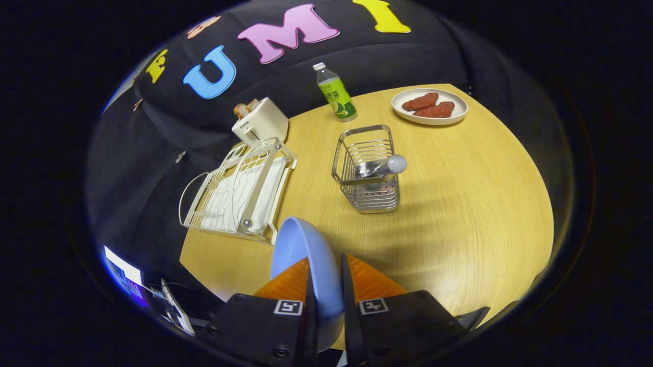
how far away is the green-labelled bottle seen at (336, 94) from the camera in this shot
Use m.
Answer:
0.360 metres.
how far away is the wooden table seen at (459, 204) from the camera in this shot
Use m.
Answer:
0.190 metres.
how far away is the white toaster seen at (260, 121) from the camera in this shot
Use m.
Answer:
0.426 metres.
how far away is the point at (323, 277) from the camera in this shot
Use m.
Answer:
0.094 metres.
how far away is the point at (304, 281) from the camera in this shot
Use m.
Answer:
0.094 metres.
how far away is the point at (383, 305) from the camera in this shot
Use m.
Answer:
0.061 metres.
